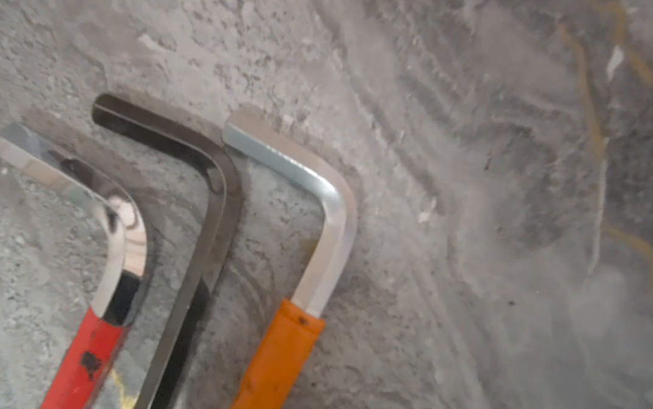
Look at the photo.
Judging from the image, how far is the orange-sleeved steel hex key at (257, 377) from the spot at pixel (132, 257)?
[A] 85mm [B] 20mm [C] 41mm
C
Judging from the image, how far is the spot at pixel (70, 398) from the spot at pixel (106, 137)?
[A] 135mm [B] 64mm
B
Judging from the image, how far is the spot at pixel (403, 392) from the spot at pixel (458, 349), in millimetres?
17mm
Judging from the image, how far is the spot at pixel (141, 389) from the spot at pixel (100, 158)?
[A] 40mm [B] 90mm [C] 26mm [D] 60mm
D
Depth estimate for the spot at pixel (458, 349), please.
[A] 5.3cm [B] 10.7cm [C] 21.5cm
B
